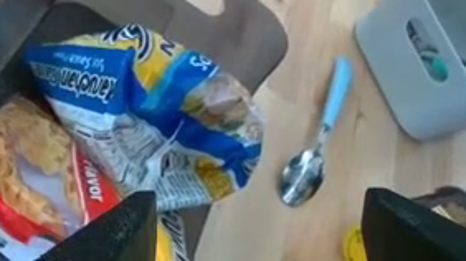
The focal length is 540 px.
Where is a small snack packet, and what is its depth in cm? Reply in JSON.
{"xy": [161, 118], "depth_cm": 22.5}
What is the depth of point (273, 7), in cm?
45.1
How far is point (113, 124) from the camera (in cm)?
20.9
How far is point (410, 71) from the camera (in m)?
0.450
